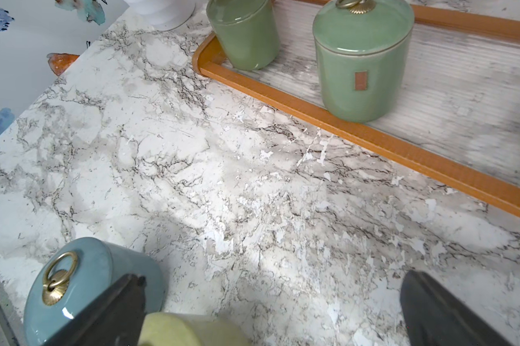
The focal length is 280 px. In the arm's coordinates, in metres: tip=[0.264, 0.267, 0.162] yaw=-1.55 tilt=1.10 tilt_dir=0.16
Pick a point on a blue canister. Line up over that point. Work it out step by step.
Blue canister: at (91, 262)
Where the gripper would land: (319, 320)
Gap right in the image ≈ -0.158 m
Gap up in the image ≈ 0.030 m
Image right, in the arm's axes = (cos(yaw), sin(yaw)) = (cos(-1.55), sin(-1.55)) = (0.021, -1.000)
Image up, in the arm's axes = (-sin(yaw), cos(yaw)) = (1.000, 0.021)
Move = gap right × image right + gap up × image up = -0.158 × (0.021, -1.000) + 0.030 × (1.000, 0.021) = (0.027, 0.159) m
Target = tip + move = (0.264, 0.267) + (0.027, 0.159) = (0.291, 0.426) m
Length of the move = √(0.027² + 0.159²) = 0.161 m
Lined up before the move (within 0.02 m)? 0.161 ≥ 0.02, so no
